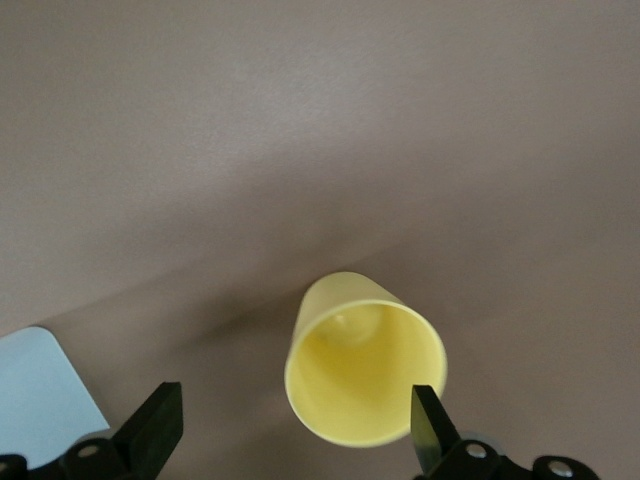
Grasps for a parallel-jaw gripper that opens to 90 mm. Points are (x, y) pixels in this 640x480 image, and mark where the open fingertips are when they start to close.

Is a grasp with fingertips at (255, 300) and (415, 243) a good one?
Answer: No

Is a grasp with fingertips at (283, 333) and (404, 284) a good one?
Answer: Yes

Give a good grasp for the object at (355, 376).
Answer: [[281, 330], [404, 285]]

